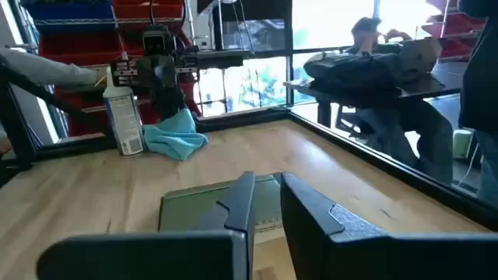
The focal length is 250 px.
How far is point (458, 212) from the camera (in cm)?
33.7
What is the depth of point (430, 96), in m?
1.09
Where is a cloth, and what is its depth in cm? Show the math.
Position in the image: (173, 140)
Edges: (149, 149), (195, 129)
Apparent span = √((195 - 149)² + (149 - 129)²) = 50 px
True span ≈ 12.3 cm
Distance = focal length · true span / apparent span = 250 · 12.3 / 50 = 61.5 cm
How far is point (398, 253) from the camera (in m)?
0.04
